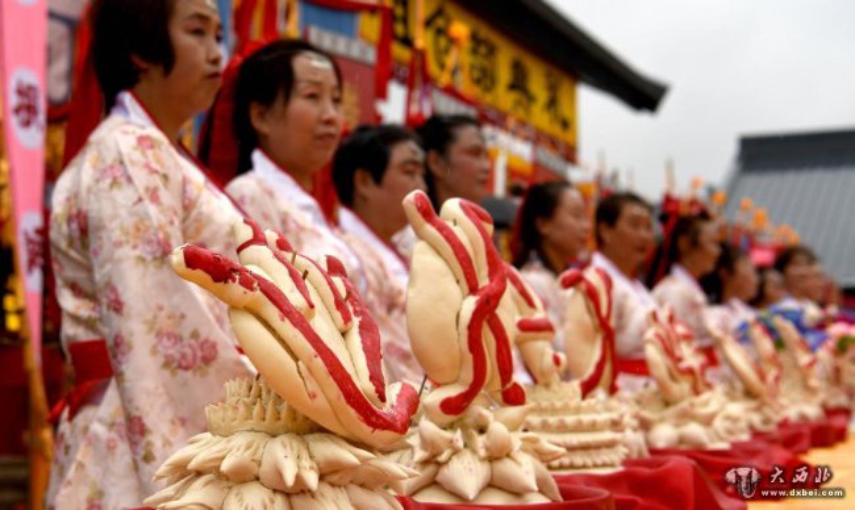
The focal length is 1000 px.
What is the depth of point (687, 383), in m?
2.06
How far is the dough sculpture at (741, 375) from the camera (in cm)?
281.3
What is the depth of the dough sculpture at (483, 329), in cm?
120.9
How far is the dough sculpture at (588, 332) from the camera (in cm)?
181.9
